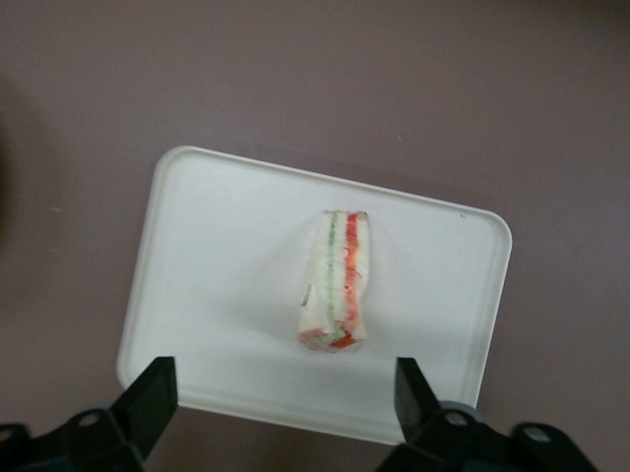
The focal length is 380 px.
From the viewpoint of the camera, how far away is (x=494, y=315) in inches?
16.12

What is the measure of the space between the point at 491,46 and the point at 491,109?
0.067 m

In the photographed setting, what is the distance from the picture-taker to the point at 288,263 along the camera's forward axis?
15.74 inches

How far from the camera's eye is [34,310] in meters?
0.393

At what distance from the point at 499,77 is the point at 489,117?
4.4cm

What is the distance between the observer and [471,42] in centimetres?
40.2

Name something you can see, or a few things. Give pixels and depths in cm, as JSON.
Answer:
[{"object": "cream tray", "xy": [216, 256], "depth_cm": 39.6}, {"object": "sandwich", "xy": [339, 279], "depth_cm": 40.2}]

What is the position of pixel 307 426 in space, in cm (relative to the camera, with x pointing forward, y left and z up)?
(40.6, 1.1, -19.8)

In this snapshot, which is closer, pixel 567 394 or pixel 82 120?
pixel 82 120

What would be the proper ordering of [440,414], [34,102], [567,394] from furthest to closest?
1. [567,394]
2. [34,102]
3. [440,414]

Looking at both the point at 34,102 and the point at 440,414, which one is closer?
the point at 440,414

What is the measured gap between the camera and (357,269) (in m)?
0.401

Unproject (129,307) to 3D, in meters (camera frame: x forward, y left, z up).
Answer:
(0.396, 0.196, -0.069)

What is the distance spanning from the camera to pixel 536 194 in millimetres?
409

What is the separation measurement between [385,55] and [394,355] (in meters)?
0.318

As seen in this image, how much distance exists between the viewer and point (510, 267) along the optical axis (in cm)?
41.0

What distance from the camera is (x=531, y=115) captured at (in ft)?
1.334

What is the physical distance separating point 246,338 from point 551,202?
358 mm
